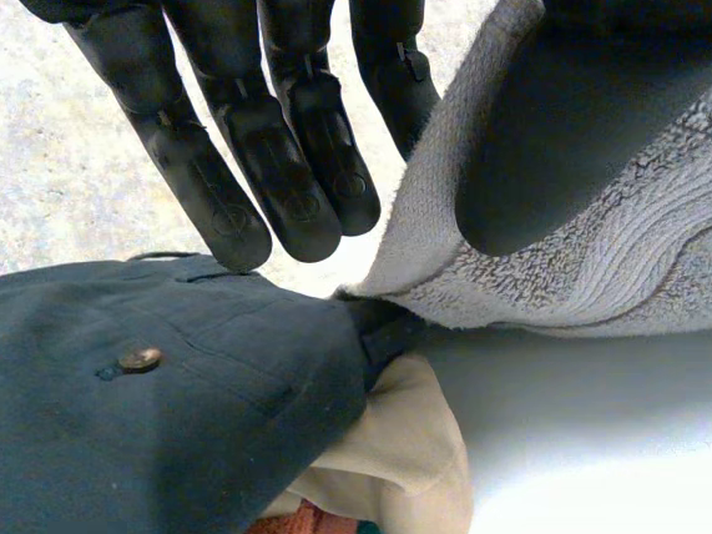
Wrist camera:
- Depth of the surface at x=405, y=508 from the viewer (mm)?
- 185 mm
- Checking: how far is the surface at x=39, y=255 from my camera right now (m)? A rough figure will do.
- 0.57 m
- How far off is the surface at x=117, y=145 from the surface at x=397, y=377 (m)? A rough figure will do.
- 0.48 m
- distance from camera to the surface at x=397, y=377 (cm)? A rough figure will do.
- 21 cm
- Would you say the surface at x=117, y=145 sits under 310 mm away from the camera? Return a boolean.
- false
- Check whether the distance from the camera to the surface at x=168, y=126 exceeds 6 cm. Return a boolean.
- true
